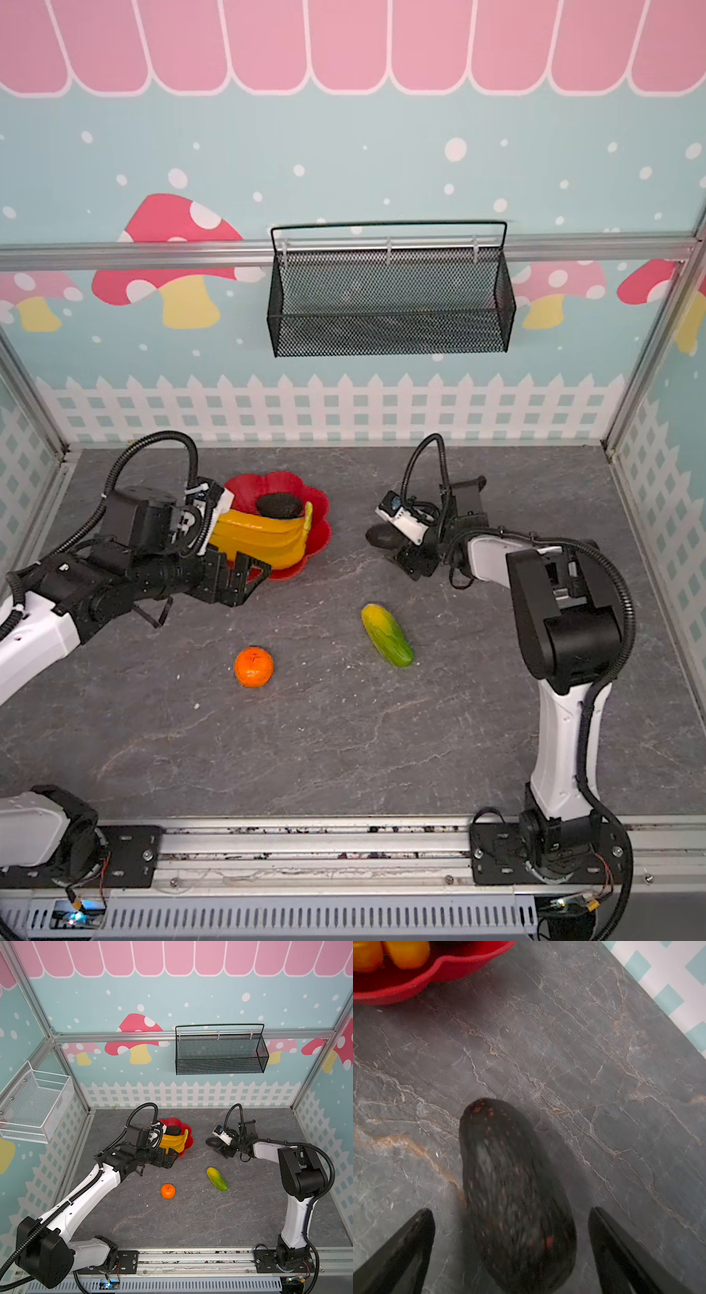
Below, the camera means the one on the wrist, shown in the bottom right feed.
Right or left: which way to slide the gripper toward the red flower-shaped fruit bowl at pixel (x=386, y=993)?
left
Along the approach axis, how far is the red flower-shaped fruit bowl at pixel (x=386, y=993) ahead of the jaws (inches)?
2.1in
